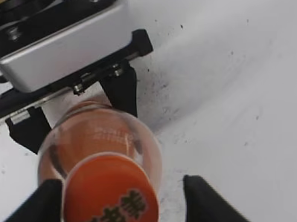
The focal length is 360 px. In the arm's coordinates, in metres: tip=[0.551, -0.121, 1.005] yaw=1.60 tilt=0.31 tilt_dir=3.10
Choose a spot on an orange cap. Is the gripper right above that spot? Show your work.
Orange cap: at (110, 207)
Where the gripper would land: (124, 206)
Offset right in the image ≈ -0.005 m
Offset up in the image ≈ 0.004 m
Image right, in the arm's axes = (cos(yaw), sin(yaw)) = (cos(1.60), sin(1.60)) = (-0.029, 1.000)
Image up, in the arm's axes = (-sin(yaw), cos(yaw)) = (-1.000, -0.029)
Move = offset right * image right + offset up * image up = -0.005 * (-0.029, 1.000) + 0.004 * (-1.000, -0.029) = (-0.004, -0.005) m
Target = tip + move = (0.551, -0.121) + (-0.004, -0.005) = (0.547, -0.126) m
Length of the move = sqrt((-0.004)^2 + (-0.005)^2) = 0.006 m
Lined up (within 0.02 m)? 0.006 < 0.02, so yes
